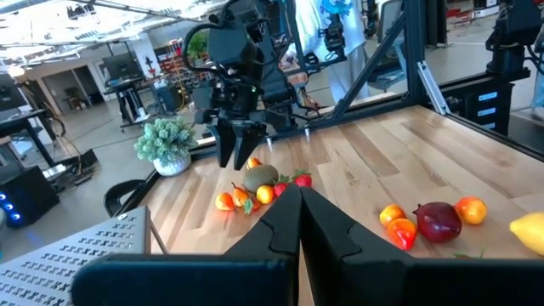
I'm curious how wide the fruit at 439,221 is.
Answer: 4.4 cm
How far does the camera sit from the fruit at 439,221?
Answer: 31.1 cm
